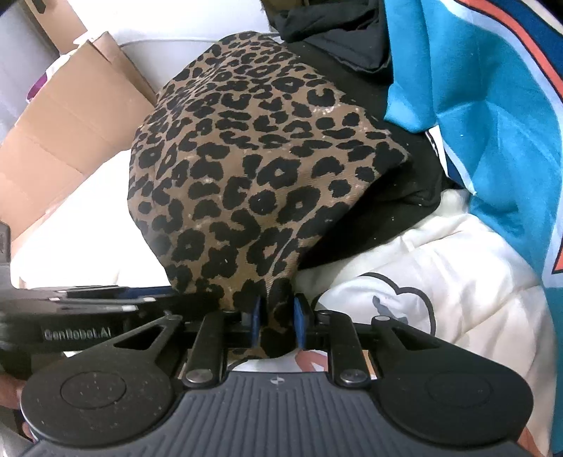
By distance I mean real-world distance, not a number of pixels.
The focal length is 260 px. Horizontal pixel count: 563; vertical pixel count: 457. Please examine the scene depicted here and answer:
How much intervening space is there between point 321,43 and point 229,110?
18.4cm

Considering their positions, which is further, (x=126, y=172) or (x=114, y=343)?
(x=126, y=172)

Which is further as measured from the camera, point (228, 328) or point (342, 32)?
point (342, 32)

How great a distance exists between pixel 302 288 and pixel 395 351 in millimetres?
121

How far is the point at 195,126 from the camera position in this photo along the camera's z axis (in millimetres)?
189

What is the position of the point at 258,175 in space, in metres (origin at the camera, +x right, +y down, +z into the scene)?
(-0.013, -0.040, 0.165)

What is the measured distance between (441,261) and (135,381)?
188mm

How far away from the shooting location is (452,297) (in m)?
0.146

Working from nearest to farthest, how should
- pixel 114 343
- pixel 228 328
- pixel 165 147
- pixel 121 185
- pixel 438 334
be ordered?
pixel 114 343
pixel 228 328
pixel 438 334
pixel 165 147
pixel 121 185

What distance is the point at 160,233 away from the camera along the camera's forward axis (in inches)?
6.91

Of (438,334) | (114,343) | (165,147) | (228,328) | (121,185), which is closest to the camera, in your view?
(114,343)

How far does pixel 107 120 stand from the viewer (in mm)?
343

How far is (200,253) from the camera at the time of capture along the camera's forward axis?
0.562 feet

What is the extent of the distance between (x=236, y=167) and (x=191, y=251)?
6.5 cm

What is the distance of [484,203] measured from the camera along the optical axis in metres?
0.153

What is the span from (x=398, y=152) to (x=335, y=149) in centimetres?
4.2

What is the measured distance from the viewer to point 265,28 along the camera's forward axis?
287 mm

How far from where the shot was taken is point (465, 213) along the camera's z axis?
0.168m

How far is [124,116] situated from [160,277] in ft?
1.037

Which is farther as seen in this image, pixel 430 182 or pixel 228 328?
pixel 430 182

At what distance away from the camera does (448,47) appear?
0.290 ft

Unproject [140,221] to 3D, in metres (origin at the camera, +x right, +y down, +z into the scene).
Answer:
(-0.106, -0.012, 0.179)

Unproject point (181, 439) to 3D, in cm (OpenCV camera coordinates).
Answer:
(-1.8, 3.7, 3.4)
